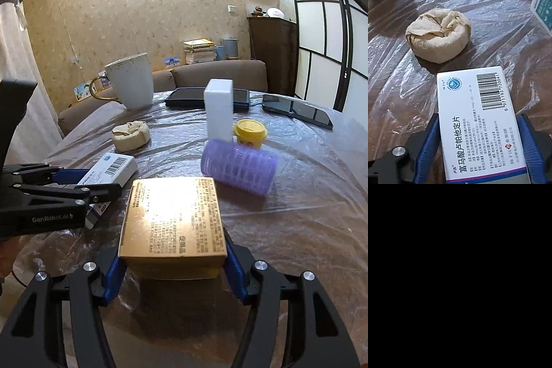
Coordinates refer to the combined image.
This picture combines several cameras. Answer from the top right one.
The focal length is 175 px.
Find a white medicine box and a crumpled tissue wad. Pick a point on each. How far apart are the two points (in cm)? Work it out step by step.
White medicine box: at (480, 133), depth ≈ 10.2 cm
Crumpled tissue wad: at (438, 38), depth ≈ 13.6 cm
Offset across the image ≈ 7.4 cm
Depth offset = 13.6 - 10.2 = 3.4 cm
Total distance = sqrt(offset across the image^2 + depth offset^2) = sqrt(7.4^2 + 3.4^2) = 8.1 cm
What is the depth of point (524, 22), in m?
0.185
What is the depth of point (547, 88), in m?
0.143
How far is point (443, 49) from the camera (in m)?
0.134
